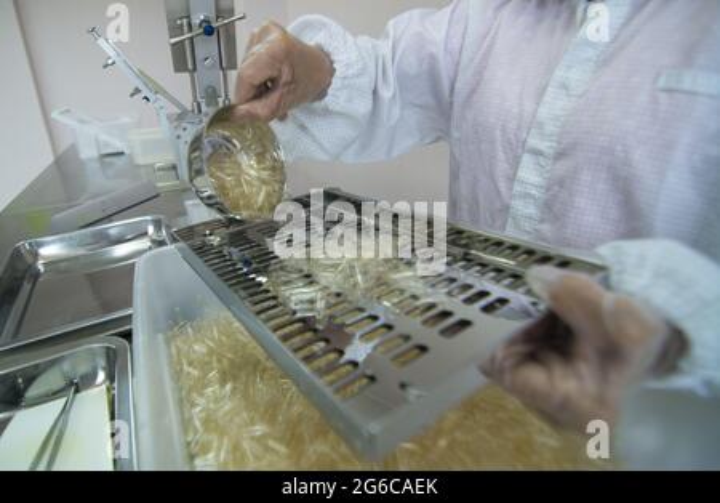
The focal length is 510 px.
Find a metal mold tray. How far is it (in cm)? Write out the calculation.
Position in the image: (375, 333)
Edges: (231, 311), (599, 273)
Apparent size = sqrt((599 - 231)**2 + (311 - 273)**2) = 370 px
Real size ~ 31.8 cm
Distance from the camera = focal length * real size / apparent size = 510 * 31.8 / 370 = 43.8 cm
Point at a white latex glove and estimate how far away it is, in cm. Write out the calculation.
Position in the image: (581, 350)
Edges: (493, 378), (666, 324)
Apparent size = sqrt((666 - 493)**2 + (378 - 324)**2) = 181 px
Real size ~ 12.9 cm
Distance from the camera = focal length * real size / apparent size = 510 * 12.9 / 181 = 36.3 cm
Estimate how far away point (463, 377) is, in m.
0.379
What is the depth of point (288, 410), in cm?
56.8
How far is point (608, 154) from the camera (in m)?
0.642
